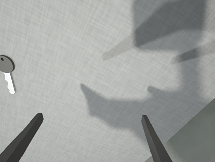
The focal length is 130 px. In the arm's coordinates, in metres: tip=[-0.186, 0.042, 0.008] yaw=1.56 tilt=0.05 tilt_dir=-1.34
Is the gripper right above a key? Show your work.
Key: pixel (7, 70)
Where the gripper would land: (101, 76)
Error right in the picture ≈ -0.121 m
Error up in the picture ≈ 0.004 m
Picture right, in the arm's axes = (cos(yaw), sin(yaw)) = (cos(1.56), sin(1.56)) = (0.011, 1.000)
Picture up, in the arm's axes = (-sin(yaw), cos(yaw)) = (-1.000, 0.011)
Move = error right × picture right + error up × picture up = -0.121 × (0.011, 1.000) + 0.004 × (-1.000, 0.011) = (-0.005, -0.121) m
New position = tip + move = (-0.186, 0.042) + (-0.005, -0.121) = (-0.191, -0.079) m
Distance to move = √((-0.005)² + (-0.121)²) = 0.121 m
Lined up (within 0.02 m)? 0.121 ≥ 0.02, so no
